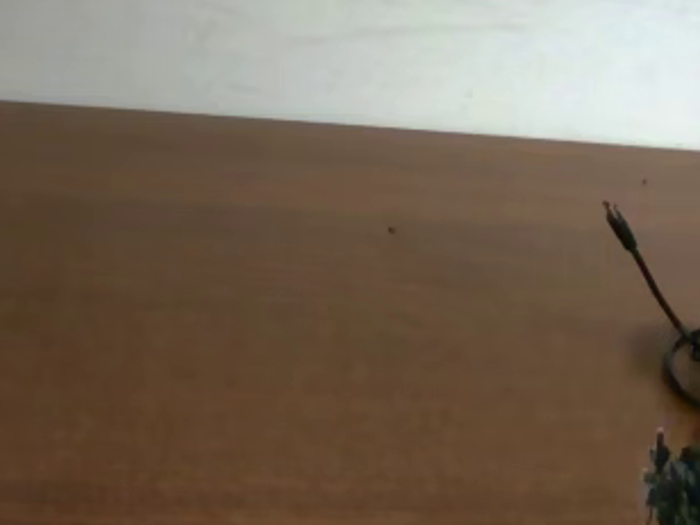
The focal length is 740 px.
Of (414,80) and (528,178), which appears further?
(414,80)

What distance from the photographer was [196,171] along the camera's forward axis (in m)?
0.527

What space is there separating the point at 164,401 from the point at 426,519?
0.126 meters

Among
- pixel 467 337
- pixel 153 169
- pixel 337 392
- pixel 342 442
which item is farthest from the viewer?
pixel 153 169

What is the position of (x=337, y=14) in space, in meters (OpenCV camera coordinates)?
(-0.010, -0.198, 0.578)

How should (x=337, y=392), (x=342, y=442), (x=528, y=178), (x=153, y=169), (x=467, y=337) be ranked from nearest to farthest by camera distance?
(x=342, y=442) < (x=337, y=392) < (x=467, y=337) < (x=153, y=169) < (x=528, y=178)

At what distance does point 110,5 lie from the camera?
567 millimetres

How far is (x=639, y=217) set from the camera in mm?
537

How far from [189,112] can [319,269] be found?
0.816ft

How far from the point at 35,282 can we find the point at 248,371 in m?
0.136

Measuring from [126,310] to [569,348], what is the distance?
236 mm

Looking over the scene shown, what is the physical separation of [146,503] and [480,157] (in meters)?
0.396

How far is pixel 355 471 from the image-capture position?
0.316 metres

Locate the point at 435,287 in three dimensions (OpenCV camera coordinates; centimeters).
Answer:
(4.9, 1.4, 43.5)

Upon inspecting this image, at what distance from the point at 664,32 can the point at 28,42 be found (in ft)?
1.694

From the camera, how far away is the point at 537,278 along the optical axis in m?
0.453

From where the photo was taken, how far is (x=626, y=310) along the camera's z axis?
435 millimetres

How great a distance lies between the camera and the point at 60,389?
0.336 meters

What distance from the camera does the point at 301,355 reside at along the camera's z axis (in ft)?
1.223

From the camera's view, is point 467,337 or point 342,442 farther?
point 467,337

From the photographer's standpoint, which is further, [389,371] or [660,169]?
[660,169]

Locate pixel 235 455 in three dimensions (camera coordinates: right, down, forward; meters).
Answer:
(-0.049, 0.081, 0.316)

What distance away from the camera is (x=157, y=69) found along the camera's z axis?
59.7 centimetres
